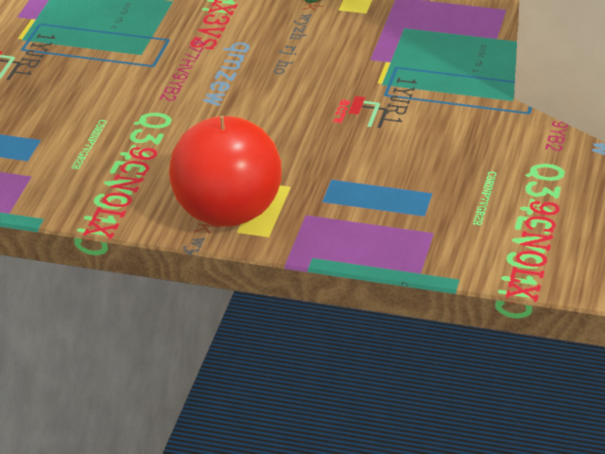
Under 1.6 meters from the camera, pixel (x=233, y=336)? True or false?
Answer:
False
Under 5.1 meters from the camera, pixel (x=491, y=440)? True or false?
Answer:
True
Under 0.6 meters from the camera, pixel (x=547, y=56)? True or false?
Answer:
False
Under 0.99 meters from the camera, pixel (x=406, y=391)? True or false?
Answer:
False
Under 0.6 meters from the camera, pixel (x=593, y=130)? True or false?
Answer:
False
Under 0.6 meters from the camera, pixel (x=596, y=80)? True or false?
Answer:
False
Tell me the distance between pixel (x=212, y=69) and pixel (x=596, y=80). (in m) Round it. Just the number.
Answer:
0.3
